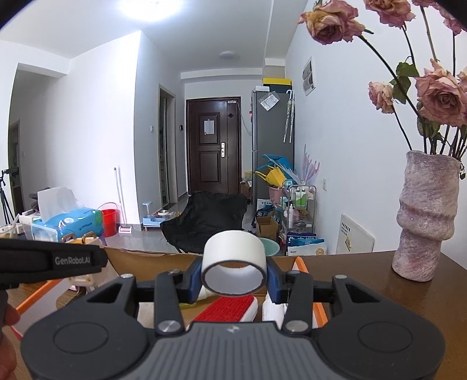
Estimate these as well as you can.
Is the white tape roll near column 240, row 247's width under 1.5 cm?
No.
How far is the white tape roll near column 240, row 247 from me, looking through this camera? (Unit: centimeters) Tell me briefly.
Around 12.0 cm.
